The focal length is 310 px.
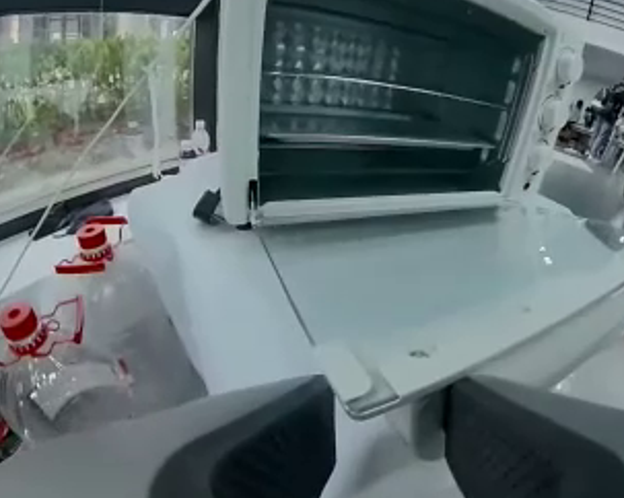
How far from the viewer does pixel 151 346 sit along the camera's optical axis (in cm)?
66.4

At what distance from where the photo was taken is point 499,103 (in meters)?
0.33

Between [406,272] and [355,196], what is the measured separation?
0.12 m

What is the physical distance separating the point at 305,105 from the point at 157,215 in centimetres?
20.8

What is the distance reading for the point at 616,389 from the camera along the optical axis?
83.2cm

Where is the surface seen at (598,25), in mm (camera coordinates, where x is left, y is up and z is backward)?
(-4896, 4040, -3215)

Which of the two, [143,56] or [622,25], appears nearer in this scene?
[143,56]

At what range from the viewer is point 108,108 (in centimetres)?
99.1

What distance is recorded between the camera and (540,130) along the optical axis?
31.1cm

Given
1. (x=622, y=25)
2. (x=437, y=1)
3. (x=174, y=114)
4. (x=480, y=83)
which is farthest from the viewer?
(x=622, y=25)

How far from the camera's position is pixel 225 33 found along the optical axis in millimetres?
189

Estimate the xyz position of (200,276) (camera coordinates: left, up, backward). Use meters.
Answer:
(0.090, -0.023, -0.255)

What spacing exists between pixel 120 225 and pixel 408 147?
0.71 meters

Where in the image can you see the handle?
(425, 424)

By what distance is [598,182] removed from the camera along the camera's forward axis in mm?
2347

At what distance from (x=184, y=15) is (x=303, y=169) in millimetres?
1100

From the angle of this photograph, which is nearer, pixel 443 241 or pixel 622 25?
pixel 443 241

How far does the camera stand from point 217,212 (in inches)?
11.62
